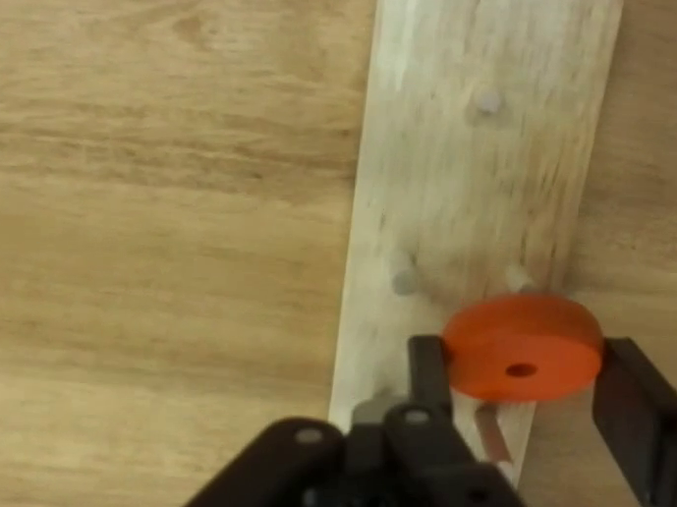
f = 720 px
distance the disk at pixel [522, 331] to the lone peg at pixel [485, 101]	5.9 centimeters.
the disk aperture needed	3.4 centimeters.
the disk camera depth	15.5 centimeters.
